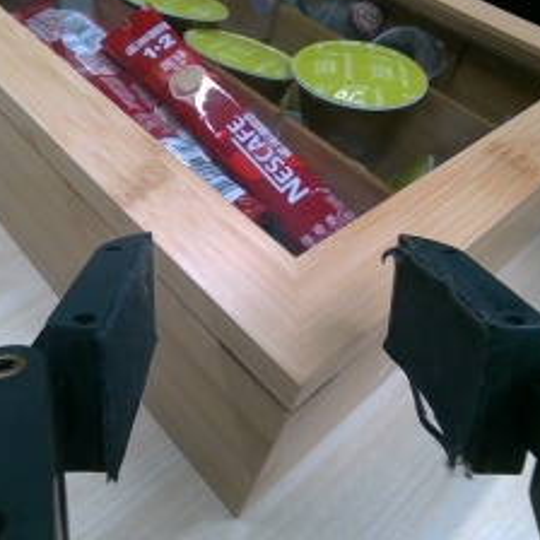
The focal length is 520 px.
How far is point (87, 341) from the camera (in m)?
0.069
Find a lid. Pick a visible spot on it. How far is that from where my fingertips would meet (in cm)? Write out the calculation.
Where the fingertips would meet: at (279, 280), depth ≈ 11.2 cm
Lid: at (357, 75), depth ≈ 19.9 cm
Forward = object depth − fingertip depth = 19.9 − 11.2 = 8.7 cm
Right of the fingertips ≈ 3.9 cm
Down from the fingertips ≈ -7.3 cm
Distance = √(forward² + right² + down²) = √(8.7² + 3.9² + (-7.3)²) = 12.0 cm
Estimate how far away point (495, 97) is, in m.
0.255
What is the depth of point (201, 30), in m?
0.227
